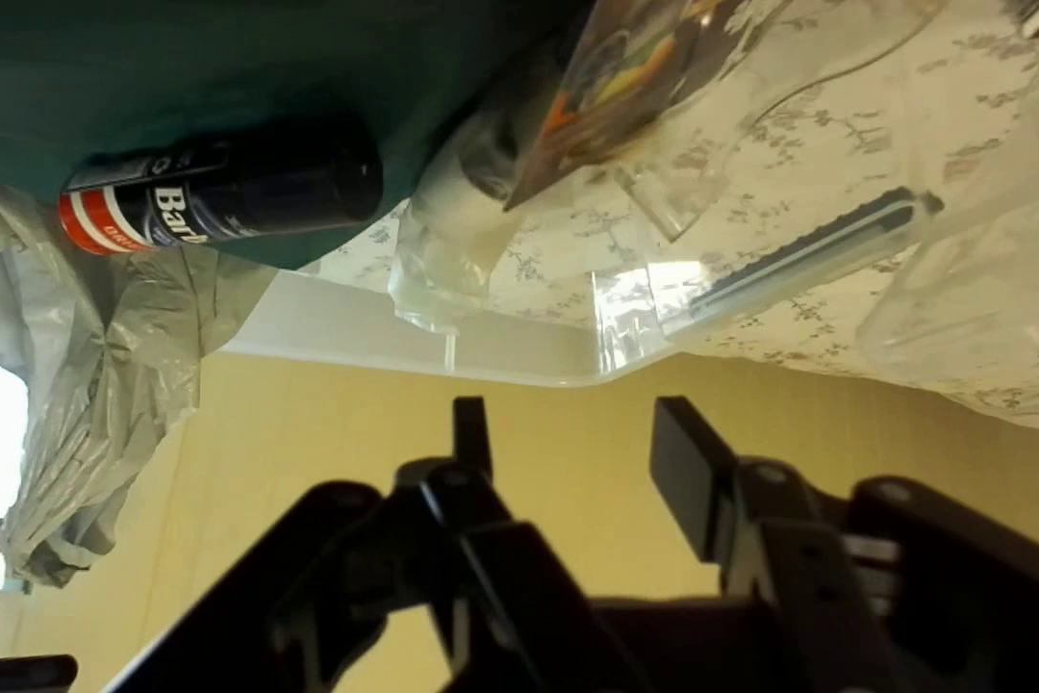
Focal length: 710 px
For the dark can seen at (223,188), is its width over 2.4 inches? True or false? false
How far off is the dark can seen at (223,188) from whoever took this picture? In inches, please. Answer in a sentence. The dark can seen at (223,188) sits 9.5 inches from the camera.
